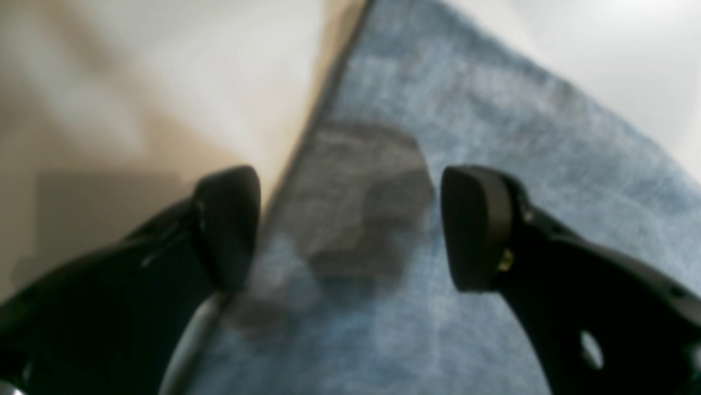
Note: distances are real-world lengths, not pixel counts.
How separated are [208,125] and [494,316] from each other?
0.15 meters

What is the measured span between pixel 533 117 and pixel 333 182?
0.339 feet

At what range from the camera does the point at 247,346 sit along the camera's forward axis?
0.12 metres

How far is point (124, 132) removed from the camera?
0.12m

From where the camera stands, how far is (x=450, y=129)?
139mm

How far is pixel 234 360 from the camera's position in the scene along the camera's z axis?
4.86 inches

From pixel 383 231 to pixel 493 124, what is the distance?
0.07 metres

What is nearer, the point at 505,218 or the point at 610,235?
the point at 505,218

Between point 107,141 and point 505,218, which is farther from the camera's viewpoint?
point 107,141

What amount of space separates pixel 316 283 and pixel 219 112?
8.4cm

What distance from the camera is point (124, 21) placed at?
12.4cm

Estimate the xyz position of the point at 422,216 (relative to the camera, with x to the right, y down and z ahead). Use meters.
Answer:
(0.030, 0.007, 0.136)

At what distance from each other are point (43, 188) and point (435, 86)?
0.17 metres

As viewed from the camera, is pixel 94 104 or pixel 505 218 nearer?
pixel 505 218

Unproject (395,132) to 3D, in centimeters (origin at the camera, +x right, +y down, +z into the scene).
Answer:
(1.8, -3.1, 13.6)

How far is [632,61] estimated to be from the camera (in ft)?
0.50

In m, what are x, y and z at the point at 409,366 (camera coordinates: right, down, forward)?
(0.024, 0.074, 0.133)

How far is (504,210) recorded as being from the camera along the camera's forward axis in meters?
0.07

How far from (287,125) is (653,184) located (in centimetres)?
18.7

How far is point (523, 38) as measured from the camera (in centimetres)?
14.7

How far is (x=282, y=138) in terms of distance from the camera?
0.426 feet
